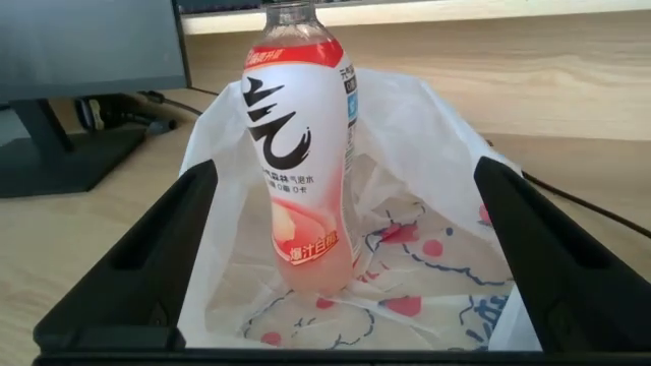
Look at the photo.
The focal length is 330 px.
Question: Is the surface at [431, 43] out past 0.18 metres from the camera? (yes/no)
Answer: Yes.

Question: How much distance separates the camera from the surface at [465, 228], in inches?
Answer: 10.7 inches.

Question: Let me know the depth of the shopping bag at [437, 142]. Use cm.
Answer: Looks like 26.0 centimetres.

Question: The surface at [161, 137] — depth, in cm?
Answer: Approximately 53.6 centimetres.

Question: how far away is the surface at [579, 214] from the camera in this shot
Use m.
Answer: It's roughly 0.307 metres from the lens.

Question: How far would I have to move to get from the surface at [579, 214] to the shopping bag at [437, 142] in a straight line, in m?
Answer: Close to 0.164 metres.

